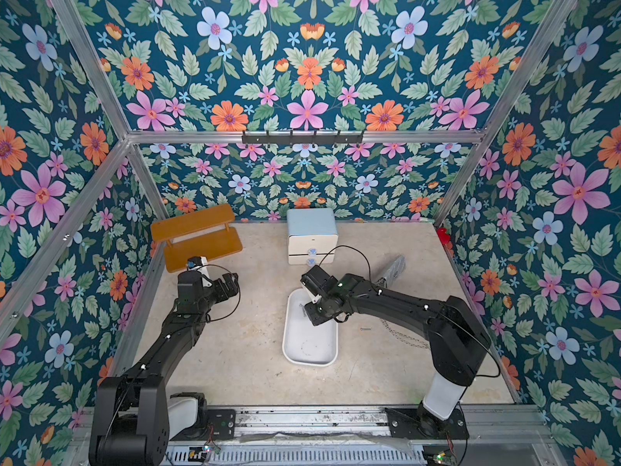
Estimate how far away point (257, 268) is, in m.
1.076
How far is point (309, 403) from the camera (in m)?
0.789
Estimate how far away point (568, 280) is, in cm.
70.0
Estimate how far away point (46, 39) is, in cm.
66.4
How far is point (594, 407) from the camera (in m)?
0.636
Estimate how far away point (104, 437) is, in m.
0.406
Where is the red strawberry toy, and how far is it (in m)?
(444, 237), 1.195 m
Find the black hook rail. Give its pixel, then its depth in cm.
(268, 138), 93.3 cm
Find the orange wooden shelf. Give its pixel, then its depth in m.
(227, 241), 1.161 m
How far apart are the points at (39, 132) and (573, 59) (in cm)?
126.3
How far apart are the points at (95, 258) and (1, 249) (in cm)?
27.2
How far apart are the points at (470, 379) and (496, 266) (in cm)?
63.1
